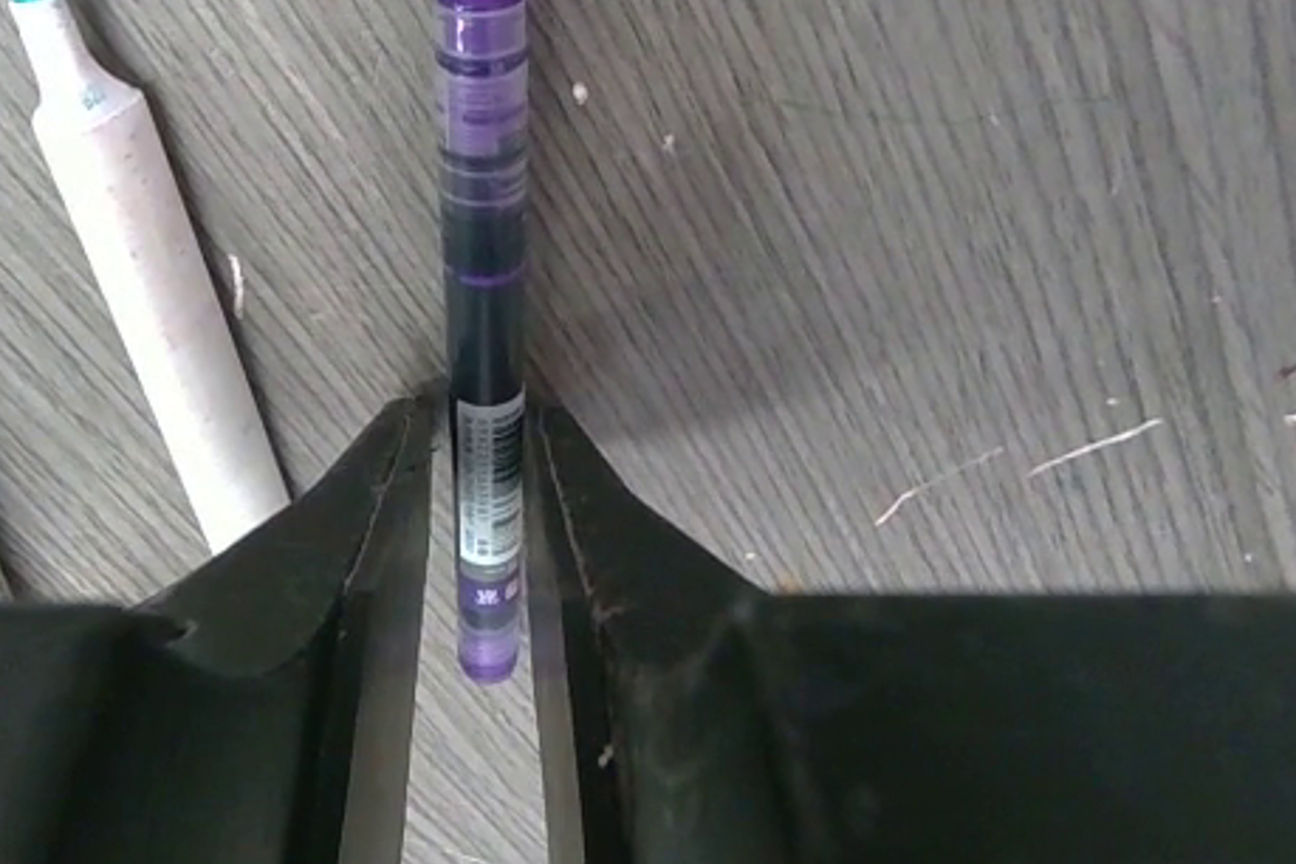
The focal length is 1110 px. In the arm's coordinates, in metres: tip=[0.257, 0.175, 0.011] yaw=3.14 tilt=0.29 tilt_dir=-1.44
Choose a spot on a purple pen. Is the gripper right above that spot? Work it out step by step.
Purple pen: pixel (484, 224)
Spot straight below the gripper: (474, 425)
Error right in the picture ~ 0.003 m
Error up in the picture ~ 0.036 m
Picture right, in the arm's axes = (cos(yaw), sin(yaw)) = (cos(3.14), sin(3.14)) = (-1.000, 0.002)
Picture up, in the arm's axes = (-sin(yaw), cos(yaw)) = (-0.002, -1.000)
Move = error right * picture right + error up * picture up = 0.003 * (-1.000, 0.002) + 0.036 * (-0.002, -1.000) = (-0.003, -0.036) m
Goal = tip + move = (0.257, 0.175) + (-0.003, -0.036) = (0.254, 0.139) m
Distance to move = sqrt((-0.003)**2 + (-0.036)**2) = 0.036 m
Lined up (within 0.02 m)? 0.036 >= 0.02, so no
